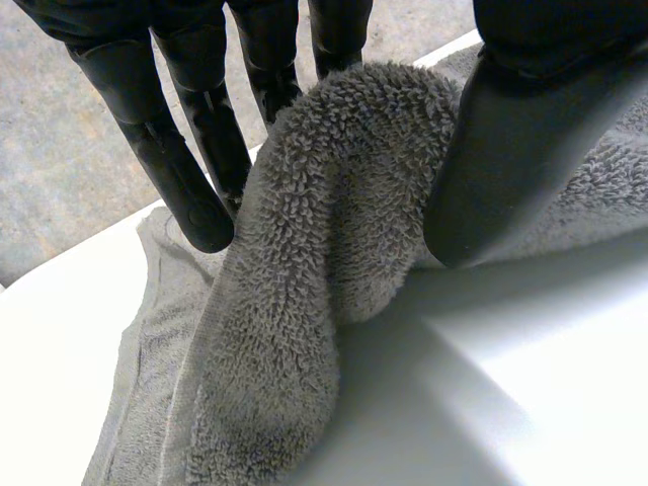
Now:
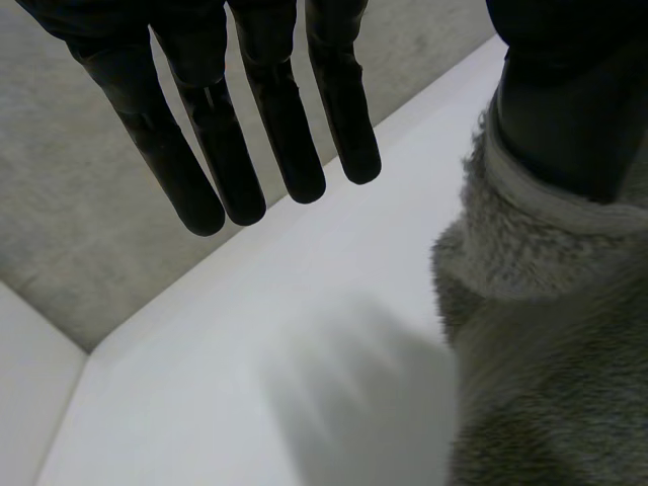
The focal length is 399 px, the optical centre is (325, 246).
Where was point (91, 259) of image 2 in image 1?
[18, 196]
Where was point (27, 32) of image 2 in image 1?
out of view
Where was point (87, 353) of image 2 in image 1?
[5, 287]
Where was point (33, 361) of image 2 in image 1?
out of view
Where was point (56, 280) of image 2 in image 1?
out of view
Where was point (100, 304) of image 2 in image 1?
[23, 241]
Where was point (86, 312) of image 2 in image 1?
[7, 247]
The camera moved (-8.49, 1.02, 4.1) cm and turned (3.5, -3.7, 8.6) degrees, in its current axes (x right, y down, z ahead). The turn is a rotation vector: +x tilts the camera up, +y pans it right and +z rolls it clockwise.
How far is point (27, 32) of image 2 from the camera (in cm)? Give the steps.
Same point in image 1: out of view, so can't triangulate
Depth ≈ 52.3 cm
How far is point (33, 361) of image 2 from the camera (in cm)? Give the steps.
Same point in image 1: out of view, so can't triangulate
Depth ≈ 49.7 cm
